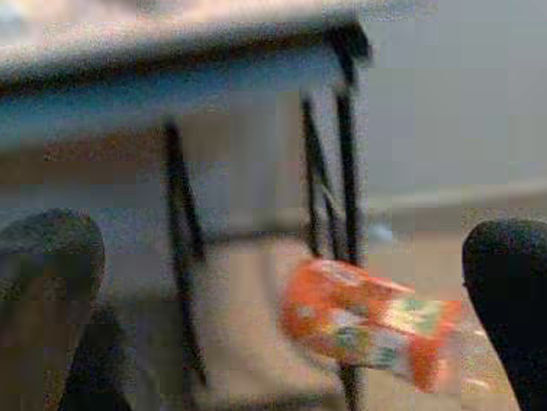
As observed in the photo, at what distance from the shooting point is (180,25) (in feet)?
1.357

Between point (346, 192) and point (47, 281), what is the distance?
23.99 inches

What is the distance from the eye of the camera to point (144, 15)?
17.11 inches

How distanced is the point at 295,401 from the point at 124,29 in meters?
0.671

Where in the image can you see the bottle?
[367, 324]

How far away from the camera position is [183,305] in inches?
31.85

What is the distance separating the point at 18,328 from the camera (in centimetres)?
6.7

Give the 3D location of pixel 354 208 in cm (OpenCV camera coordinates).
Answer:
(9.2, 0.3, 68.3)

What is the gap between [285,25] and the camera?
41.8 cm

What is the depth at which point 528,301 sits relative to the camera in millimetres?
87

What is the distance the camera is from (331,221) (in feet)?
2.608

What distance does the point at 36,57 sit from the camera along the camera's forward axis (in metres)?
0.406

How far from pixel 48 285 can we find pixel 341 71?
0.423m

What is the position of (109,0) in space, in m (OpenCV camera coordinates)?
(-0.133, -0.166, 0.464)

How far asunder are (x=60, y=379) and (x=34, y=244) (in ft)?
0.070
